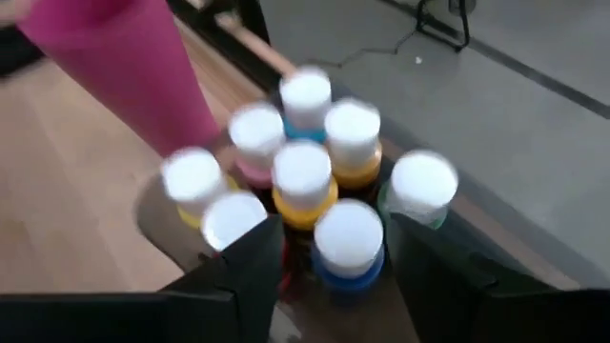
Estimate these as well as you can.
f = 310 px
<question>Suppose each object is pasted where the other one was. Is the pink bottle at column 111, row 41 now to the left or right of the white cap at column 348, row 233?</question>
<answer>right</answer>
<question>If this photo were rotated 180 degrees, which would then sit nearer the top edge, the white cap at column 348, row 233 or the pink bottle at column 111, row 41?</question>
<answer>the white cap</answer>
<question>If only the right half of the picture were blacked out, would the pink bottle at column 111, row 41 be mostly blacked out too?</question>
<answer>no</answer>
<question>Cropping slivers off the image's lower edge, which object is lost sooner, the white cap at column 348, row 233 or the pink bottle at column 111, row 41?</question>
<answer>the white cap</answer>
